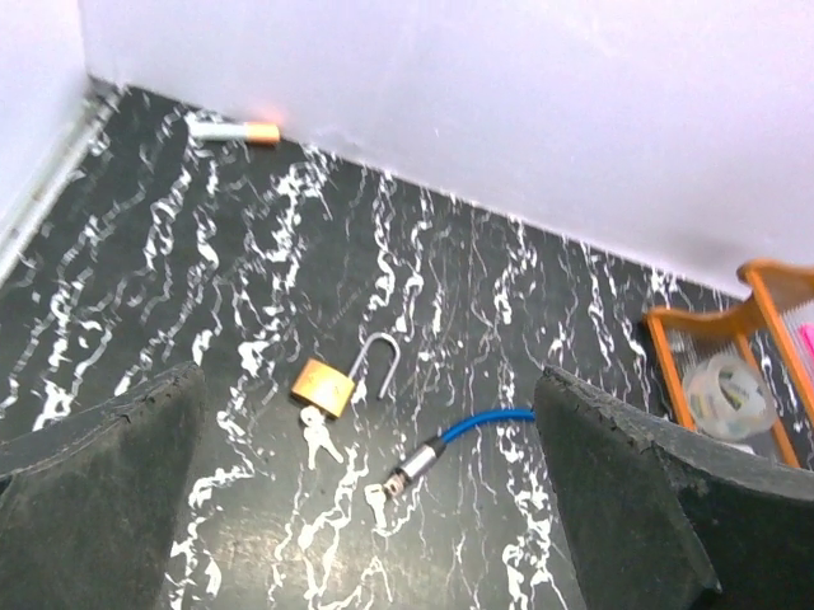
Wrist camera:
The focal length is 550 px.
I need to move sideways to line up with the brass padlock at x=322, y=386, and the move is six centimetres left.
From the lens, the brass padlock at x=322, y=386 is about fifty-nine centimetres away.
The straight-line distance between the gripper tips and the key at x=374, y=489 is forty-four centimetres.
